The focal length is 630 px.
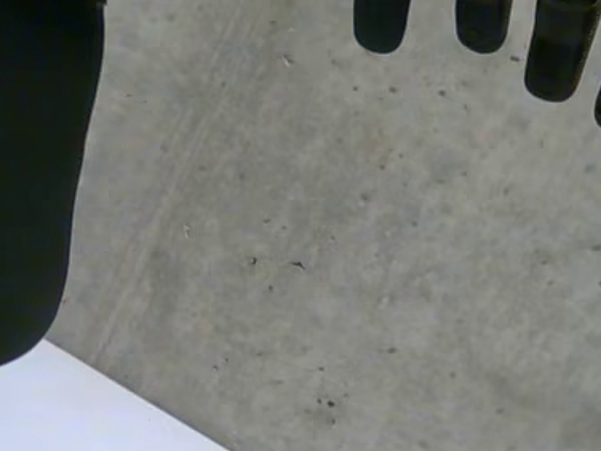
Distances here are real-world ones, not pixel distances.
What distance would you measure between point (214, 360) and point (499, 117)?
308mm

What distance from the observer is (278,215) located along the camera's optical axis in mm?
533

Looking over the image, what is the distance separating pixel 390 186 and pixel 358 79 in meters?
0.093

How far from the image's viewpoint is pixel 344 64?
1.732ft

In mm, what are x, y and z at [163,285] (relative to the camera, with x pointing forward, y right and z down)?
(559, -118, 53)

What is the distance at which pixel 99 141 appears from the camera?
1.933 feet

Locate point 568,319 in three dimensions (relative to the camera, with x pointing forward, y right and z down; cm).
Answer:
(45.9, 20.3, 7.1)

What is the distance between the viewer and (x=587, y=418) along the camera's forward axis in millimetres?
448

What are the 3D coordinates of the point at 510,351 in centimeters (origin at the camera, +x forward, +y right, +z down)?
(46.9, 16.2, 9.7)

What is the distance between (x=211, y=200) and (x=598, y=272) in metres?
0.320

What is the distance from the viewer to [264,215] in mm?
537

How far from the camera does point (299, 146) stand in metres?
0.533

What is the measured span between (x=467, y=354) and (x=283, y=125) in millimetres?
241

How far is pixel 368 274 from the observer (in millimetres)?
507

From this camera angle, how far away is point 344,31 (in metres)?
0.531

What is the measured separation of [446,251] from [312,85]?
0.178 m

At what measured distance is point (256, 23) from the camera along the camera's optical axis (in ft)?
1.817

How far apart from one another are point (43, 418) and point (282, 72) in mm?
325
